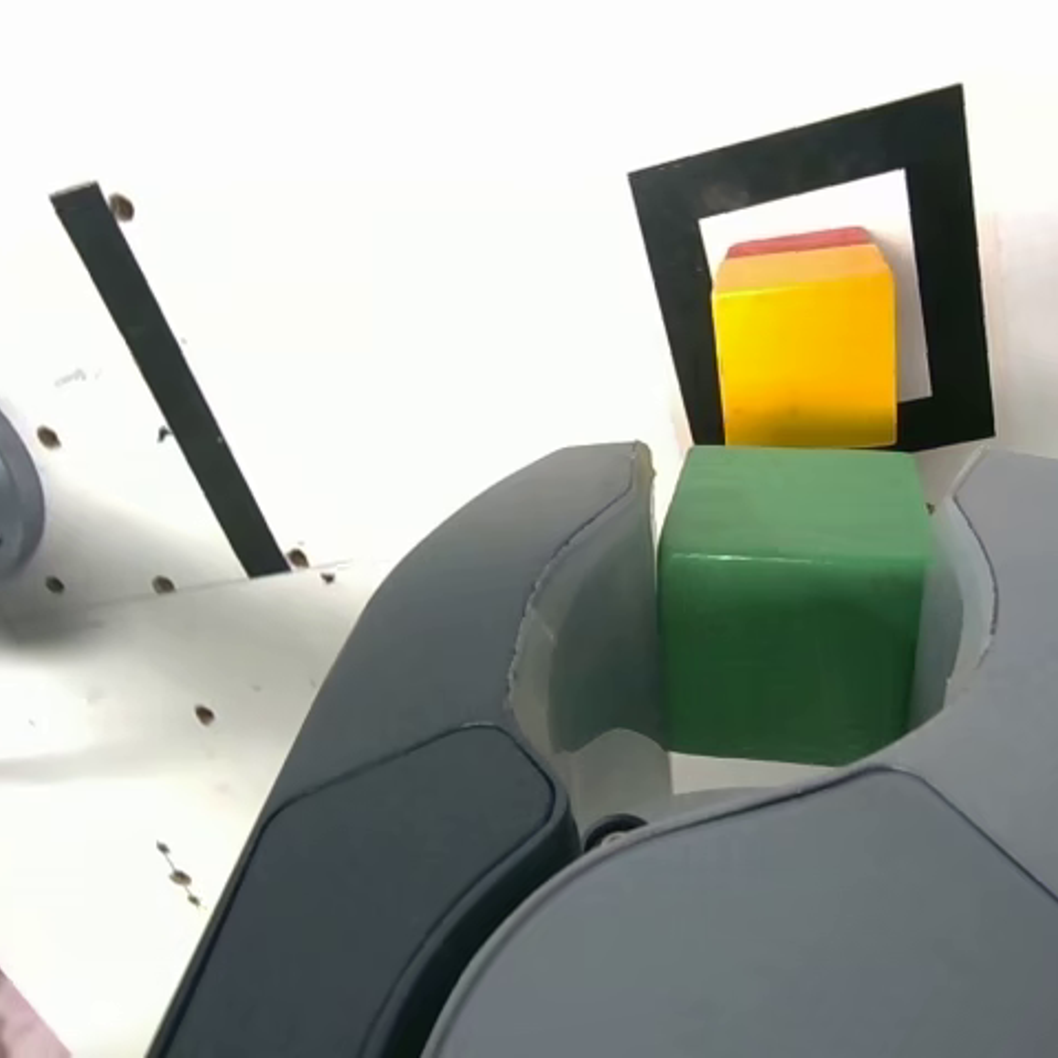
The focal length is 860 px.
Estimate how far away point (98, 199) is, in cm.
28.3
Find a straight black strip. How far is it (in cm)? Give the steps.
Position in the image: (84, 210)
Edge pixels: (72, 190), (269, 572)
Span in the image = √((269 - 72)² + (572 - 190)²) = 430 px
Actual span ≈ 14.8 cm
Depth = focal length · actual span / span in the image = 860 · 14.8 / 430 = 29.6 cm
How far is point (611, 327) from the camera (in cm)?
28.0
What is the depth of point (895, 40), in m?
0.234
